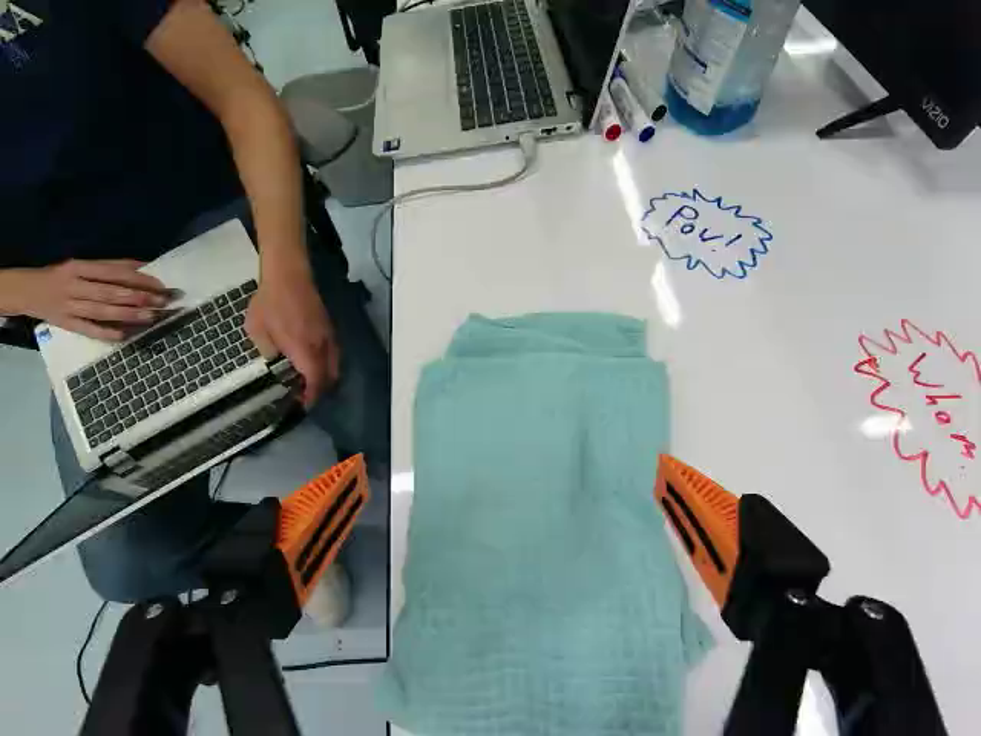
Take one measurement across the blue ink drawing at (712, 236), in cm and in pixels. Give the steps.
Physical size ≈ 10.8 cm
Opposite edges: (644, 208), (763, 258)
Size in pixels = sqrt((763 - 644)^2 + (258 - 208)^2) = 129 px
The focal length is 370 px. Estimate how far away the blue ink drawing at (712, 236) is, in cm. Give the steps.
Distance = focal length * physical size / size in pixels = 370 * 10.8 / 129 = 31.0 cm
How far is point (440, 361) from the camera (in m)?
0.268
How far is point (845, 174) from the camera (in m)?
0.328
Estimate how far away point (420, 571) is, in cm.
21.5
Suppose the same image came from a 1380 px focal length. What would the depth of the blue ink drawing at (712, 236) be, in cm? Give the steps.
Distance = focal length * physical size / size in pixels = 1380 * 10.8 / 129 = 115.5 cm
